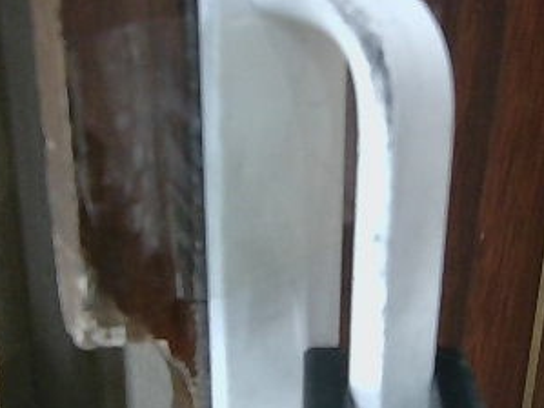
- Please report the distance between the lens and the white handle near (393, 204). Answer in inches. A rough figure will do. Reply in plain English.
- The z-distance from the camera to the white handle near (393, 204) is 5 in.
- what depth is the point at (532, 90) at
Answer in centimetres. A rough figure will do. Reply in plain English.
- Seen from the camera, the point at (532, 90) lies at a depth of 25 cm.
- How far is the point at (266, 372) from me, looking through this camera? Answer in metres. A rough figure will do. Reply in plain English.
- The camera sees the point at (266, 372) at a depth of 0.15 m.
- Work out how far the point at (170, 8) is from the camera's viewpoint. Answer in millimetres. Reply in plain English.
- The camera sees the point at (170, 8) at a depth of 125 mm.
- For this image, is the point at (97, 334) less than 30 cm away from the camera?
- yes
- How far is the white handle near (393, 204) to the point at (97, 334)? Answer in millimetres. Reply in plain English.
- The point at (97, 334) lies at a distance from the white handle near (393, 204) of about 54 mm.
